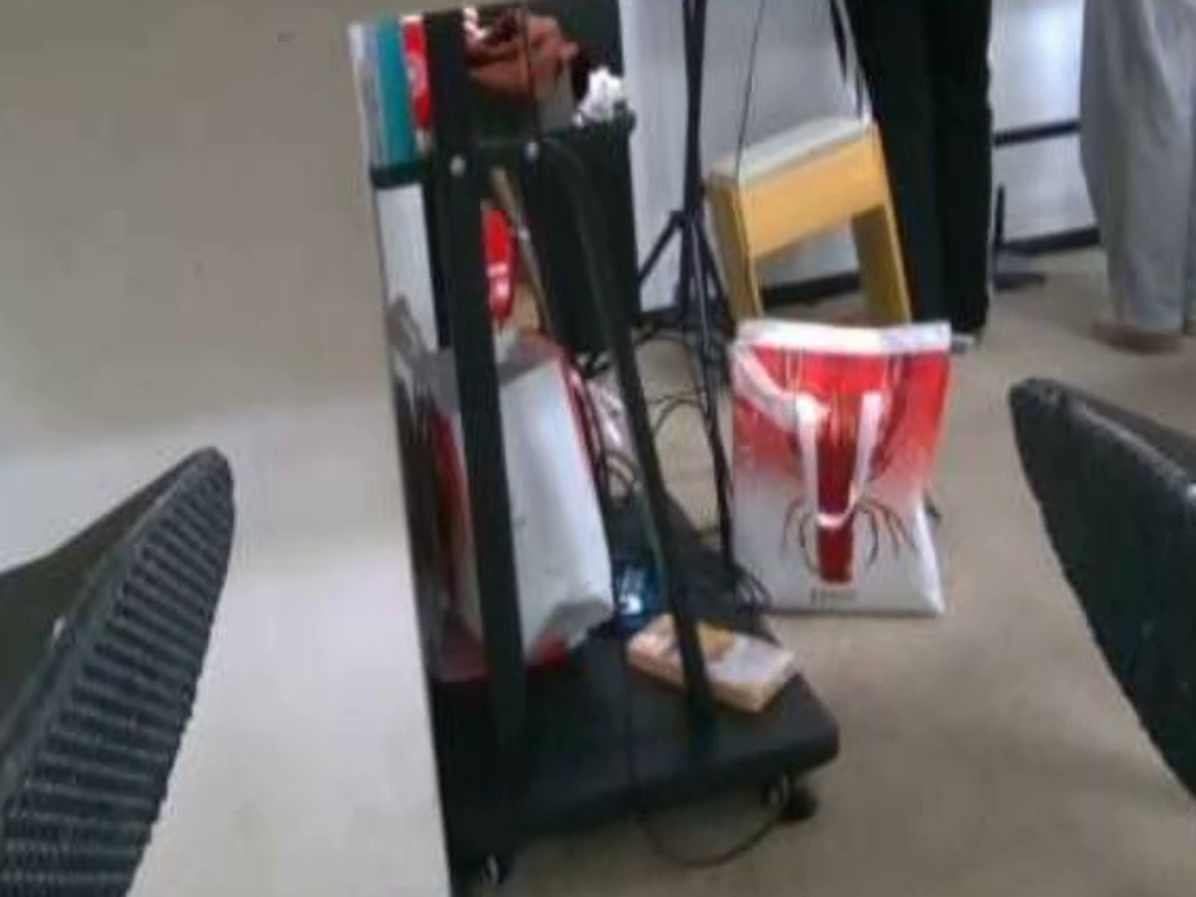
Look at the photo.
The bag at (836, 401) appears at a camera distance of 4.5 ft.
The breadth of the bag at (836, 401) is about 0.9 ft.
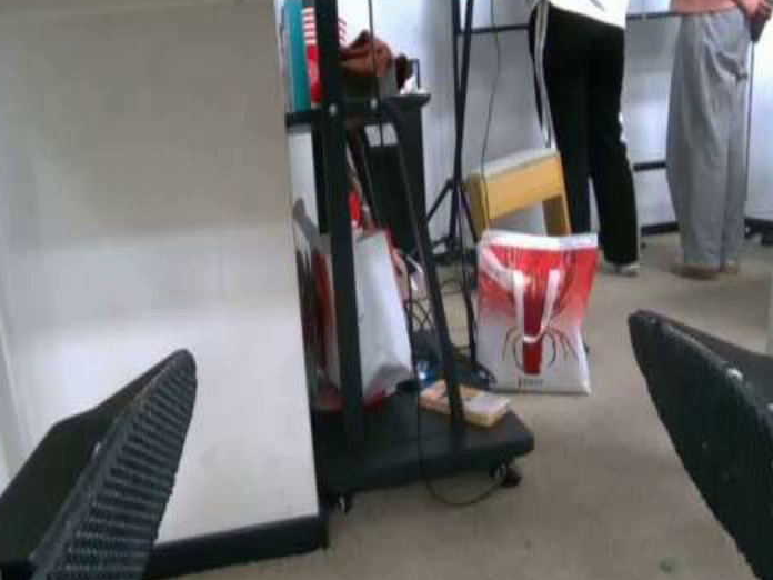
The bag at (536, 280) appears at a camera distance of 4.4 ft.
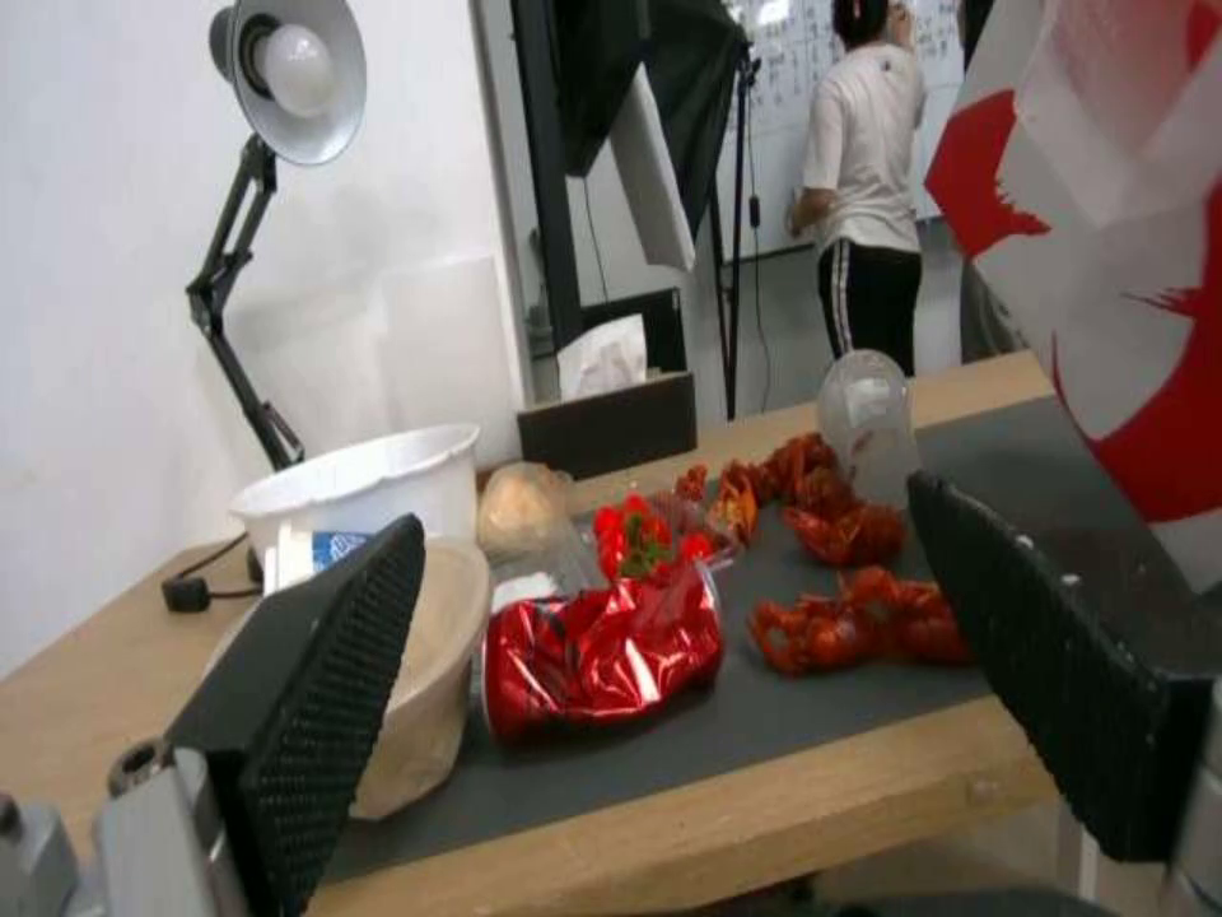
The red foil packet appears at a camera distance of 1.1 ft.
